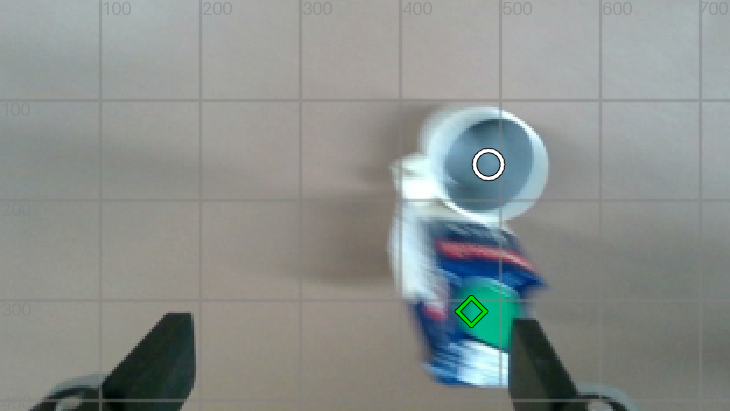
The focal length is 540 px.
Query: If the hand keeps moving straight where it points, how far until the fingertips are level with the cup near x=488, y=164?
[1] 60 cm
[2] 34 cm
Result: 2
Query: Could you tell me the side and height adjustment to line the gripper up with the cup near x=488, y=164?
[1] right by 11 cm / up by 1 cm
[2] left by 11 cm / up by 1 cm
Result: 1
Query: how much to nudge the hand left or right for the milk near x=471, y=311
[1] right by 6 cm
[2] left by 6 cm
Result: 1
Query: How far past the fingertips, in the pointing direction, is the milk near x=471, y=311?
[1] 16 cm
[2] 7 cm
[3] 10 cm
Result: 1
